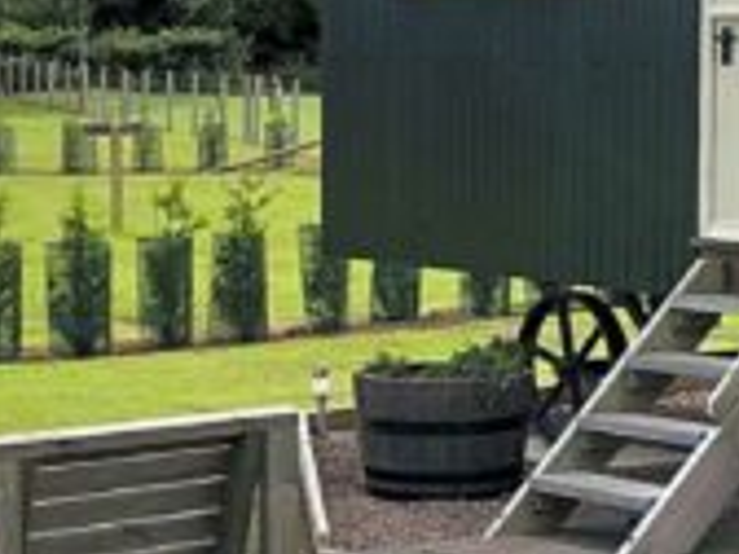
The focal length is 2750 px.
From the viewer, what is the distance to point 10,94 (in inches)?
2284

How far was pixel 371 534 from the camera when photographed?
35.7 feet

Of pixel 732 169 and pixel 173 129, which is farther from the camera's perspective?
pixel 173 129

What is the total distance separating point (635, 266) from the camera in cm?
1191

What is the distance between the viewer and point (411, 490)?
38.1 ft

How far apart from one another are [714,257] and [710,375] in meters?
0.96

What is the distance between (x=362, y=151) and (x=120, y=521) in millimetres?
8260

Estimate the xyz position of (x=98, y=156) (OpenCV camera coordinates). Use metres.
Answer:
(-3.65, -1.64, 37.73)

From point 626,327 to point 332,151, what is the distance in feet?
5.83

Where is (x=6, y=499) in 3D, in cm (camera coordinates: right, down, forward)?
(-66, 41, 512)

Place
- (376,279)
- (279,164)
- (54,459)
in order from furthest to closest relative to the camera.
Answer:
(279,164) > (376,279) > (54,459)

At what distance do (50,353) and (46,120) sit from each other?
29.1 metres

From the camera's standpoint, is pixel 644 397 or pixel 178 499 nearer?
pixel 178 499

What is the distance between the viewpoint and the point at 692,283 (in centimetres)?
1125

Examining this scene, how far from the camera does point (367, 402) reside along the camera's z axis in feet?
38.5

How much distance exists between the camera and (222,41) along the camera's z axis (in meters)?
60.1

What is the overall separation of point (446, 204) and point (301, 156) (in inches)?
995

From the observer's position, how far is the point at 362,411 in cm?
1176

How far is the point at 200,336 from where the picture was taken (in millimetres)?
19804

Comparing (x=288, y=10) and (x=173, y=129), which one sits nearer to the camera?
(x=173, y=129)

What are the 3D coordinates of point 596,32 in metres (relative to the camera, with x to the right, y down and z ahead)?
(0.99, -1.07, 11.96)

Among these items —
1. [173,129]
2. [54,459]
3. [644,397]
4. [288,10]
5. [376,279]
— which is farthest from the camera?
[288,10]

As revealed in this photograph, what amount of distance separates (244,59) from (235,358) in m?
41.1
